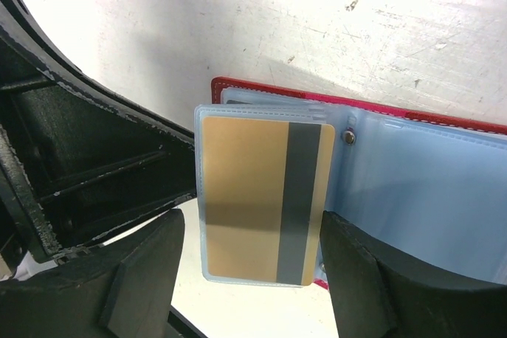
Check whether the end effector's approach axis comes within 30 millimetres of the tan card.
Yes.

